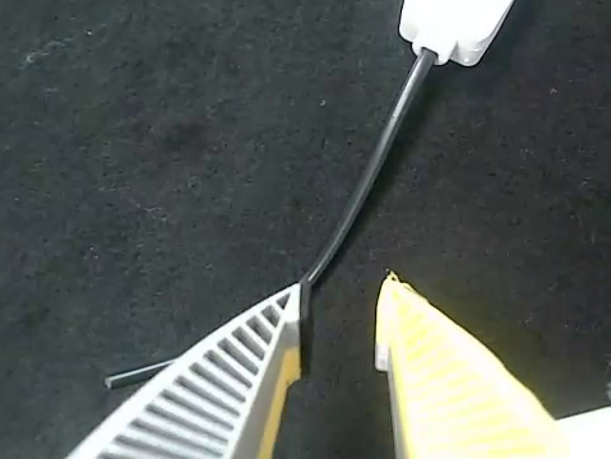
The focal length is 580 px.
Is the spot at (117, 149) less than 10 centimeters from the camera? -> No.
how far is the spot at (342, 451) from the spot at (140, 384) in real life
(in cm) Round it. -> About 5 centimeters apart.
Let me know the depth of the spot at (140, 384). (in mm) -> The depth is 154 millimeters.
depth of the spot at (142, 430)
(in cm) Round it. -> It's 9 centimeters away.
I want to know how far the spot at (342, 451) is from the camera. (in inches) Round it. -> The spot at (342, 451) sits about 6 inches away.
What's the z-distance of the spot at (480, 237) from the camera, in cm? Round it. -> Estimated at 16 centimeters.
